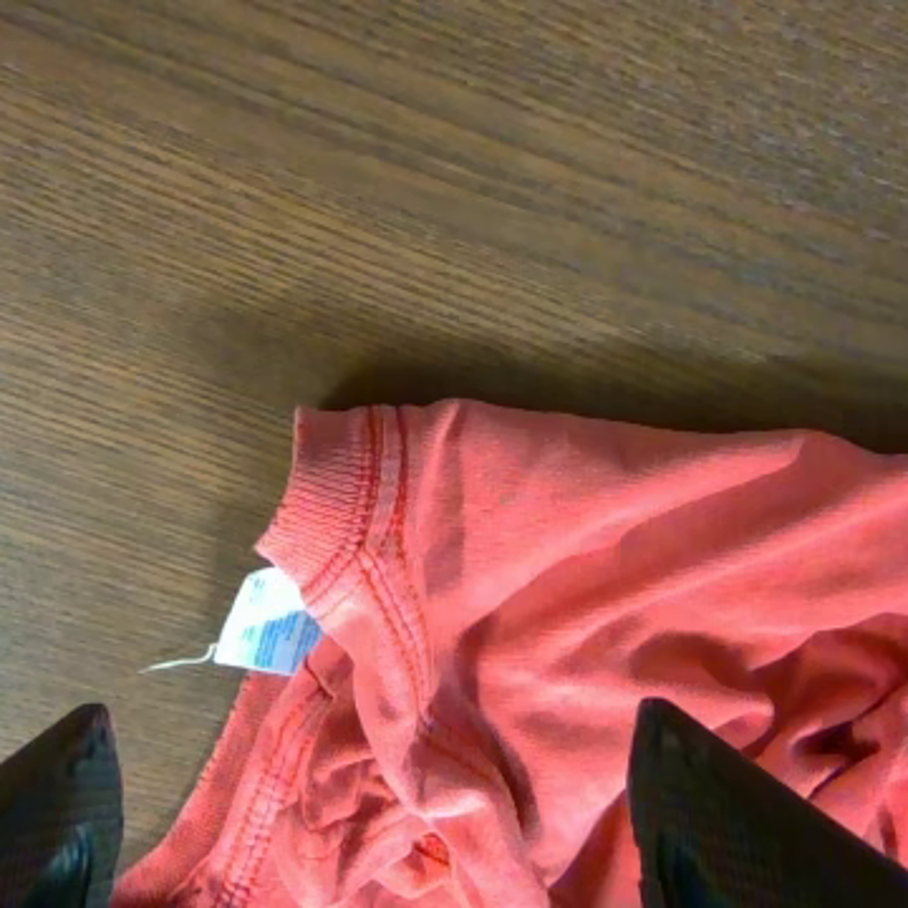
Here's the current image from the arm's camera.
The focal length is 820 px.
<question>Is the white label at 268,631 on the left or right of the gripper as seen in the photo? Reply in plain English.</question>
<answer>To reach the white label at 268,631, the hand has to go left.</answer>
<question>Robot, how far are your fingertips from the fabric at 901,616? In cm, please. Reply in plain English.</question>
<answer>The Euclidean distance from the gripper fingertips to the fabric at 901,616 is 16.4 cm.</answer>
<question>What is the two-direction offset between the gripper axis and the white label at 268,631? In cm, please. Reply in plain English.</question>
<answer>The alignment correction needed for the white label at 268,631 in the gripper's frame is 2.6 cm to the left and 5.3 cm down.</answer>
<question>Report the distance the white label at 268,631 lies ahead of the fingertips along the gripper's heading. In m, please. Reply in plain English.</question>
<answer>The fingertips would come level with the white label at 268,631 after a forward move of 0.089 m.</answer>
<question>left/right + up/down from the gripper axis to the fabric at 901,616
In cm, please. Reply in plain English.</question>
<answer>The in-plane displacement from the gripper axis to the fabric at 901,616 amounts to 12.8 cm to the right and 5.0 cm down.</answer>
